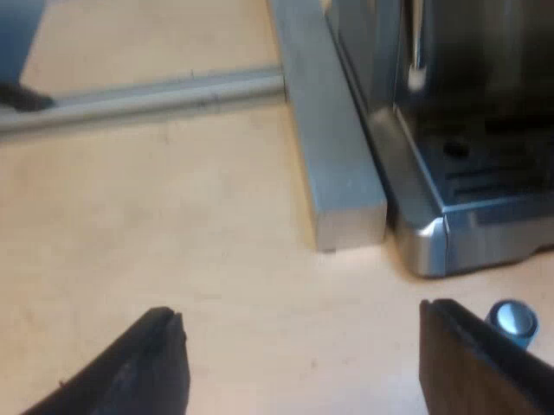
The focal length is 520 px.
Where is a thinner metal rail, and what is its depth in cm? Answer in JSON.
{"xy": [138, 96], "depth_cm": 50.0}
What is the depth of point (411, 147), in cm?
38.8
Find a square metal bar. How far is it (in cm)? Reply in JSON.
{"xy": [333, 148], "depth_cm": 40.1}
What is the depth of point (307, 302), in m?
0.375
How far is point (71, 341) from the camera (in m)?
0.368
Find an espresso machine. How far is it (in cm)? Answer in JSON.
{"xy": [450, 173], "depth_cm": 36.7}
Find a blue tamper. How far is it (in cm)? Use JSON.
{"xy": [512, 318], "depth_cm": 30.7}
